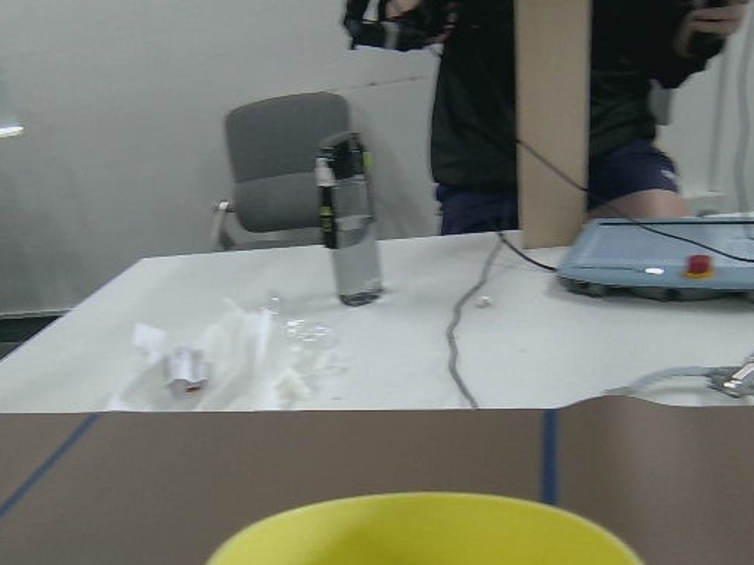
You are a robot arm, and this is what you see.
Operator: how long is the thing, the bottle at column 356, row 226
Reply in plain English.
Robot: The maximum extent of the bottle at column 356, row 226 is roughly 243 mm.
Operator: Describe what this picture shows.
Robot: A white table holds a bottle, some cables and crumpled white material, with a person and a grey chair behind it and a brown surface with blue tape in front.
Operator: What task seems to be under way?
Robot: No clear task is visible.
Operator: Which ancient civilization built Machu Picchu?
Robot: Machu Picchu was built by the Inca.
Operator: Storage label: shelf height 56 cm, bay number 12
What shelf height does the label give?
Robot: The label gives a shelf height of 56 cm.
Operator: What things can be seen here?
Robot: There is a clear bottle, a grey chair, cables, crumpled white material, a blue-grey device with a red button, a yellow rounded object and a person standing behind the table.
